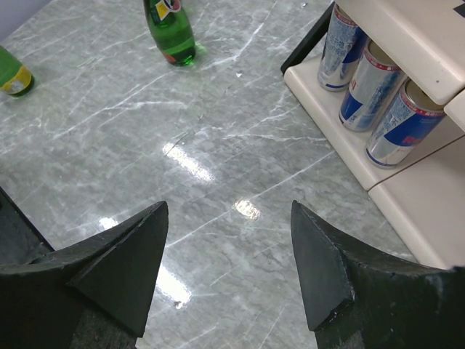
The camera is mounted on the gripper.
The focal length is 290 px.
1. From the camera's view, if the gripper moved a little rightward, would the space between it and the green bottle located at <167, 17> get larger or smaller?
larger
2. To place a caption next to the green bottle located at <167, 17> outside the gap between the green bottle located at <167, 17> and the gripper, should it sit to the left or right of the green bottle located at <167, 17>?
left
